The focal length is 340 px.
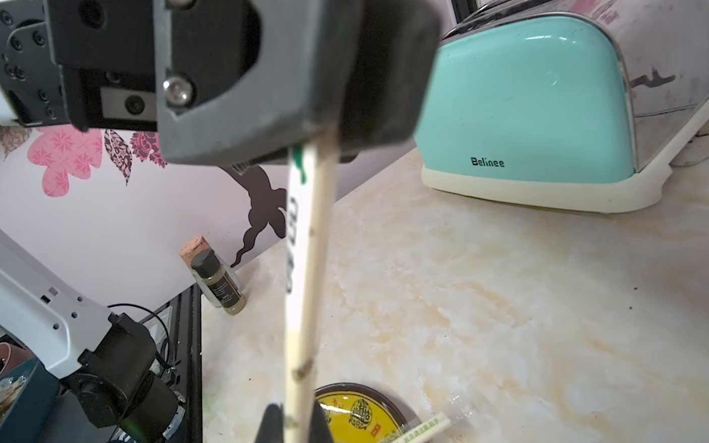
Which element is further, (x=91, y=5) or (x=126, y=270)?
(x=126, y=270)

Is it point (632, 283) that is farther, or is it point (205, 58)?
point (632, 283)

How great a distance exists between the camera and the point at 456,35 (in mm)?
417

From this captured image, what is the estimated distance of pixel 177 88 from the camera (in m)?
0.079

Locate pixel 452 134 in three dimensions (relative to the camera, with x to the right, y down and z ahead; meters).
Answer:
(0.120, -0.104, 0.472)

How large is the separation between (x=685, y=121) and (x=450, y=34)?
24.3 centimetres

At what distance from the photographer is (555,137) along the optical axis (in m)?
0.378

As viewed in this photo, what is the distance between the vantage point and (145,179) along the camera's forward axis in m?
0.578

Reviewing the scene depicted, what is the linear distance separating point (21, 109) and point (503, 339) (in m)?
0.395

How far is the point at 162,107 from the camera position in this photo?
0.269 ft

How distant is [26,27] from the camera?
0.479 feet

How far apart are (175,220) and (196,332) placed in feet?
0.713

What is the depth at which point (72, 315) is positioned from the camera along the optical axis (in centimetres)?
30.1

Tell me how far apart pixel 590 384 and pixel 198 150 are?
1.043 ft

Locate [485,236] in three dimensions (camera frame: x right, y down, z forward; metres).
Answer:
(0.152, 0.018, 0.446)

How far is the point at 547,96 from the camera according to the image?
359 millimetres

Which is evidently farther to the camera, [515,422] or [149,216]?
[149,216]
